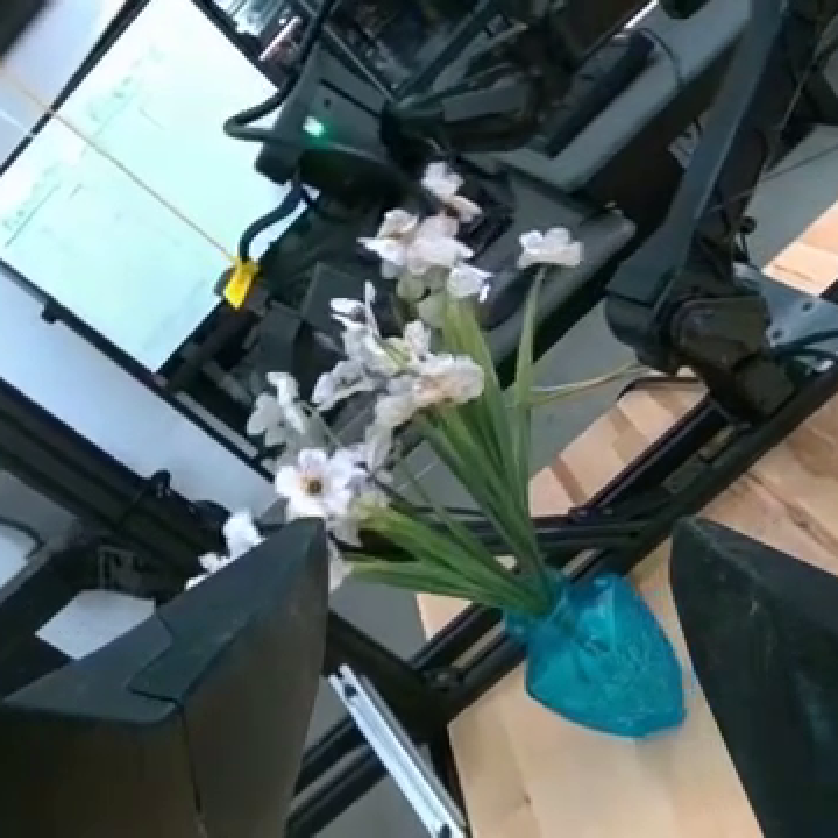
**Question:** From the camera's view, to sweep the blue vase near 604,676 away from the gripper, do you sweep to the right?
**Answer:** Yes.

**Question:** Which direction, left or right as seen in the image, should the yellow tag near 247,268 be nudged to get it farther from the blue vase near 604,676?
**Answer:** Left.

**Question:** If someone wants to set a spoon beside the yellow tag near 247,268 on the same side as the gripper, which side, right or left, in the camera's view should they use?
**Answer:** Right.

